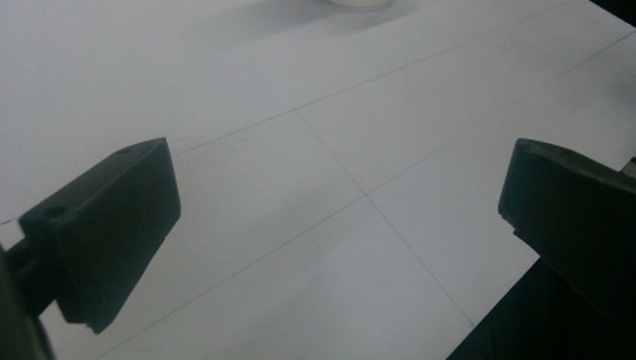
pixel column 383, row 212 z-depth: 233 mm.
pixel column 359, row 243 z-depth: 216 mm.
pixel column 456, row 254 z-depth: 226 mm.
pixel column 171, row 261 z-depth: 187 mm.
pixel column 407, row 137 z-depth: 276 mm.
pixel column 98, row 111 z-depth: 230 mm.
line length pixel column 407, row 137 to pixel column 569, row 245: 212 mm.
